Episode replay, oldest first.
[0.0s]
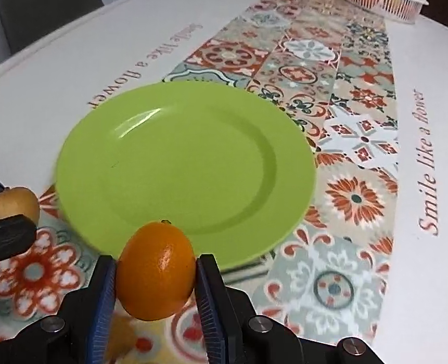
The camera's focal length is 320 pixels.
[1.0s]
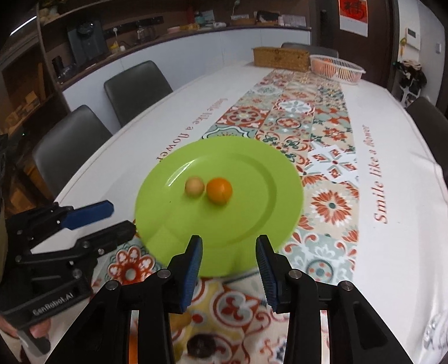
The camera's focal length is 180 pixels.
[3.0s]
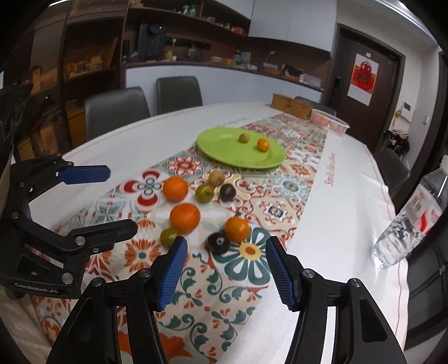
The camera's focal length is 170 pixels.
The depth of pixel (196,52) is 131.6 cm.
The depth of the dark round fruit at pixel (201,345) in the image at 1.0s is 10.6 cm.
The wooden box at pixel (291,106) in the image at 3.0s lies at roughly 92.2 cm from the camera.
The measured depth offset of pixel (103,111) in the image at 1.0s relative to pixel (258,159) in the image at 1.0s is 49.9 cm.
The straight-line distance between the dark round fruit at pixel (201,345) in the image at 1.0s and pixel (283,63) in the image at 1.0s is 91.3 cm.
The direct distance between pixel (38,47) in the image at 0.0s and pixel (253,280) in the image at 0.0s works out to 51.3 cm.
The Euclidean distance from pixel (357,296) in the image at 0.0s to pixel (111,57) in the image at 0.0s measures 42.4 cm.
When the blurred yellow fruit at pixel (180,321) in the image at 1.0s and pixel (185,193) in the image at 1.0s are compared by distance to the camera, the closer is the blurred yellow fruit at pixel (180,321) in the image at 1.0s.
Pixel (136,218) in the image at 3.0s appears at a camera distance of 22.6 cm.
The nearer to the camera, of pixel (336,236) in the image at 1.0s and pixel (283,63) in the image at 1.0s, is pixel (336,236) in the image at 1.0s.
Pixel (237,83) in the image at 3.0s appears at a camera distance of 164.6 cm.
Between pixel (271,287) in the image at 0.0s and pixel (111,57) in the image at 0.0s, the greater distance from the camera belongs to pixel (111,57) in the image at 0.0s.
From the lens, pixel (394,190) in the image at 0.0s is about 28.1 cm away.
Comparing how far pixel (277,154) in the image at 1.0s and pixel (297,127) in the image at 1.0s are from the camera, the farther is pixel (297,127) in the image at 1.0s.
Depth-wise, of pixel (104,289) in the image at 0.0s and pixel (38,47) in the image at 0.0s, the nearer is pixel (104,289) in the image at 0.0s.
